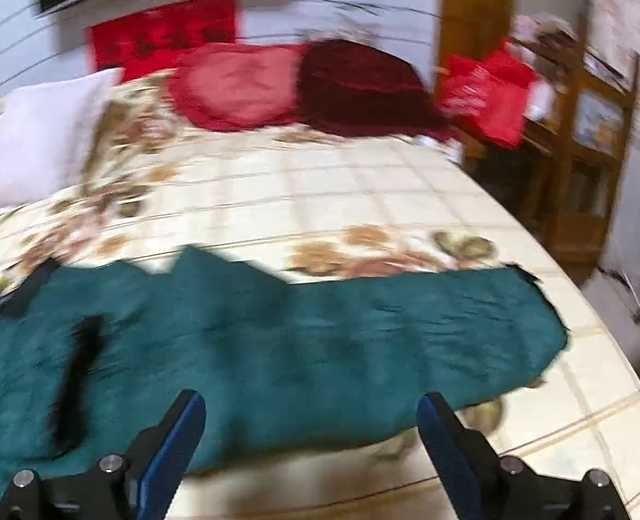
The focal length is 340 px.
depth of the spot at pixel x=217, y=163:
22 inches
the spot at pixel x=254, y=218 camera range:
16 inches
depth order the spot at pixel x=470, y=251 vs the spot at pixel x=385, y=438 - farther:
the spot at pixel x=470, y=251
distance between the spot at pixel x=354, y=377 and the spot at pixel x=470, y=251:
10 inches
